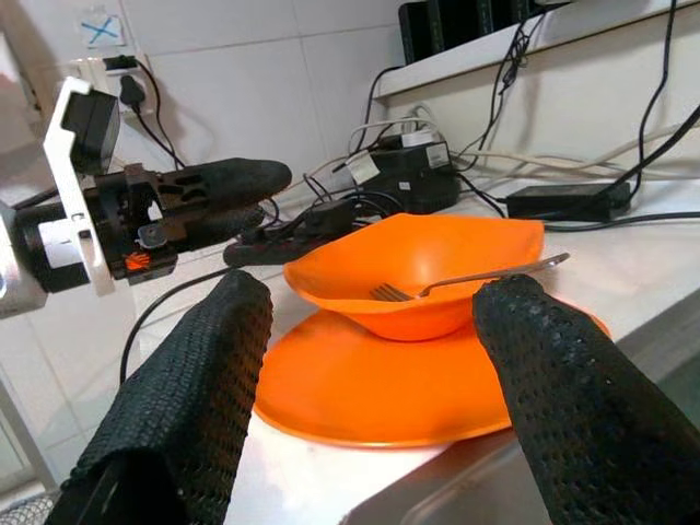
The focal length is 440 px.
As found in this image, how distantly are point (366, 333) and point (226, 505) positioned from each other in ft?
0.90

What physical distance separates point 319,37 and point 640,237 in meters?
0.64

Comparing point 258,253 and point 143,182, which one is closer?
point 143,182

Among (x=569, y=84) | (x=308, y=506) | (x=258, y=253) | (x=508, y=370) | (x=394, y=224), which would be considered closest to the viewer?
(x=508, y=370)

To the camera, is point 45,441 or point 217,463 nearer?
point 217,463

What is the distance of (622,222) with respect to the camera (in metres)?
0.47

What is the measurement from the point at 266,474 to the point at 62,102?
0.22 metres

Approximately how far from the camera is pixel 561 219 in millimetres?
526

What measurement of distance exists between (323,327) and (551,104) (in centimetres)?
44.1

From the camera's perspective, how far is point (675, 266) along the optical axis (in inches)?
14.27

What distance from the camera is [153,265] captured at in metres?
0.24

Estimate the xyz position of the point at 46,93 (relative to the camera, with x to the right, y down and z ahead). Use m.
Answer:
(-0.431, -0.231, 0.616)

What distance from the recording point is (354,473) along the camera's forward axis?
0.742 ft

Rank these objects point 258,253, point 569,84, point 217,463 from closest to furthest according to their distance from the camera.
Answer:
point 217,463, point 569,84, point 258,253

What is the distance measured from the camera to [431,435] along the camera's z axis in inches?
8.86

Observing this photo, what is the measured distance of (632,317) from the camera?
0.31 meters

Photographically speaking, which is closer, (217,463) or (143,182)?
(217,463)

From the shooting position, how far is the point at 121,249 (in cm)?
23.3

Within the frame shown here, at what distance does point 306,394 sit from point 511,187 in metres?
0.50

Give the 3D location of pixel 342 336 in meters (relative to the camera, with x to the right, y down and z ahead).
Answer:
(-0.005, 0.064, 0.348)

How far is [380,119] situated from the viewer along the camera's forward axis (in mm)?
884

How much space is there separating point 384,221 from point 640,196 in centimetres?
30.6

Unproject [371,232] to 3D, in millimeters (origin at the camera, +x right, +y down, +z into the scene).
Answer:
(21, -24, 429)
